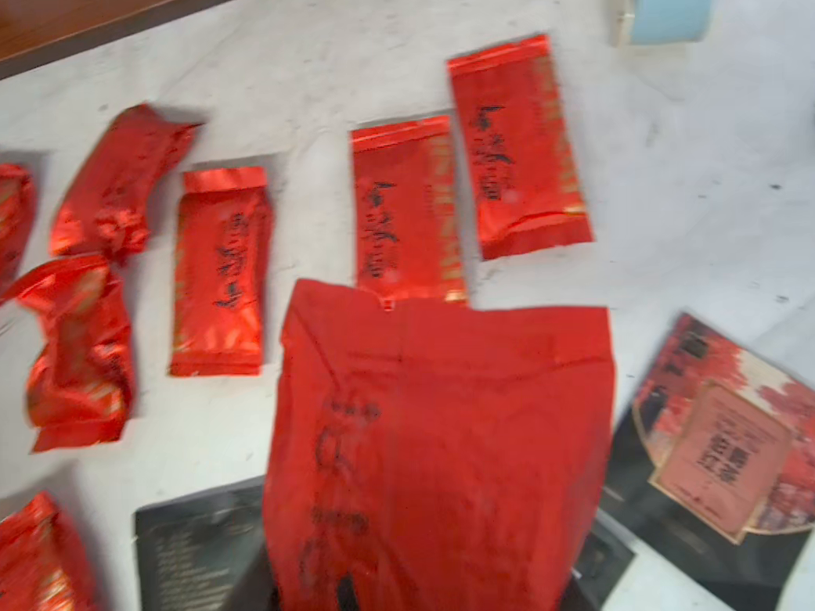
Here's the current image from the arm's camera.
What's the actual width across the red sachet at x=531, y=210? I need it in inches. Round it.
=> 2 in
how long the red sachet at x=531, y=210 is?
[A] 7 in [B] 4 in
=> [B]
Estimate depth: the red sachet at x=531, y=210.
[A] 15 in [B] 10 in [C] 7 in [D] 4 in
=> [B]
